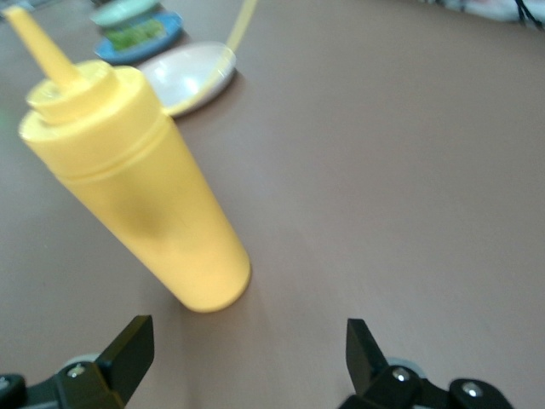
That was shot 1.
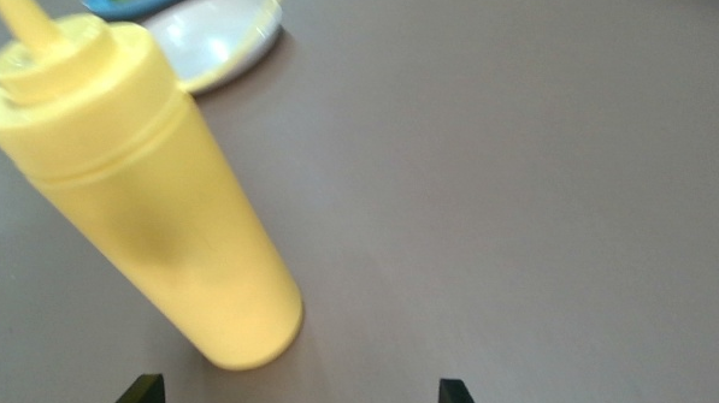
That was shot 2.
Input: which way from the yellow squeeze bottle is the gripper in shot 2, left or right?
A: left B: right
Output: B
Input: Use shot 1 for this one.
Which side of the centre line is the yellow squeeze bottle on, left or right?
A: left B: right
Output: A
